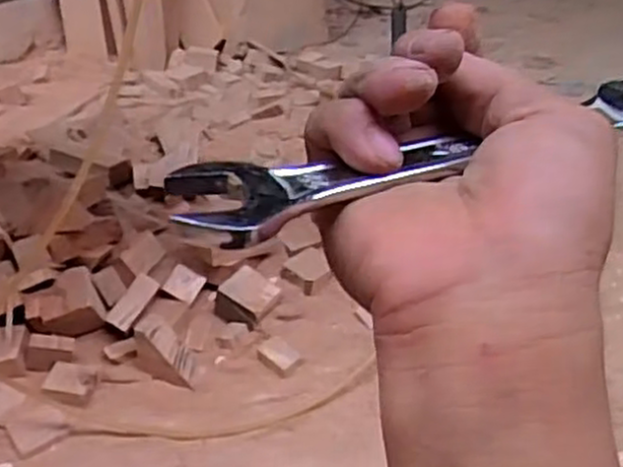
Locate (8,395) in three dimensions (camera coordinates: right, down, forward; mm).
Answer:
(-417, 223, 1067)

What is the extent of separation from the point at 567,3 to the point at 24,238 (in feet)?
5.565

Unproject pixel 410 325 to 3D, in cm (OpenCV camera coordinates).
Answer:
(2.8, 2.6, 21.1)

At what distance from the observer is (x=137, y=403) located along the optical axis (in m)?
1.077

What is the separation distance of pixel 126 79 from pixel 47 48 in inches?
12.58

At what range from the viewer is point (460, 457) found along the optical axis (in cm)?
20.4

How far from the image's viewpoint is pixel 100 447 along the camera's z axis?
1017mm

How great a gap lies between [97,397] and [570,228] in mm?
985

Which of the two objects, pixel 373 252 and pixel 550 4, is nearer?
pixel 373 252

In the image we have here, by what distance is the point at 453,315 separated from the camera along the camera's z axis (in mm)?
207

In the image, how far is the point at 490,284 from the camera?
20.7 cm

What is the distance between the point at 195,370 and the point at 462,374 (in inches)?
36.81

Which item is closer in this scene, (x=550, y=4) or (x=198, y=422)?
(x=198, y=422)

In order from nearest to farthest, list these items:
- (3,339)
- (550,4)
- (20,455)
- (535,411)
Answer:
(535,411), (20,455), (3,339), (550,4)

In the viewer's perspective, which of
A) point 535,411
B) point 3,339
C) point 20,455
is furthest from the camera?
point 3,339

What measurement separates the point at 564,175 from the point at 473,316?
0.050 m

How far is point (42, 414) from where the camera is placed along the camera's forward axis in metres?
1.053

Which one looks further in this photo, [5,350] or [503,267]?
[5,350]

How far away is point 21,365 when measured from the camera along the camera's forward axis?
1.096 meters

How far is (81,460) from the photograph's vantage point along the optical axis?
3.282ft

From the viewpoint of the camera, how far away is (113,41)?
2194 millimetres

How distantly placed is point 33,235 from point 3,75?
1.180 meters

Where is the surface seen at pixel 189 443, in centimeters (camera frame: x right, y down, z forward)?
(-16.0, 27.7, 101.0)
